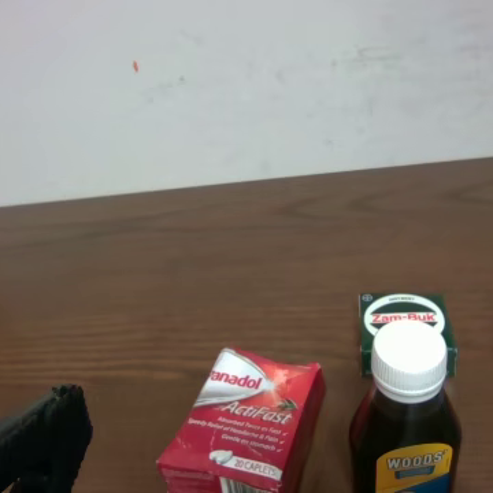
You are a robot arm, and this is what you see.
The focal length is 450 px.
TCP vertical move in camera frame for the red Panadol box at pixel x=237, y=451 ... down
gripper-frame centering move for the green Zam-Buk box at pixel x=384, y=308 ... right by 7.1cm, then down by 11.2cm
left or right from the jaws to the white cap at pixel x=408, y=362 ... right
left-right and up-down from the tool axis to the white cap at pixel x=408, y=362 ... right by 4.8cm, then down by 4.5cm
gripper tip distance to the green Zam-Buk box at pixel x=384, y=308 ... 24.3cm
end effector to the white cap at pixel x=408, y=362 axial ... 6.7cm
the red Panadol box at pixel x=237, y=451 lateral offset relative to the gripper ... left by 2.6cm
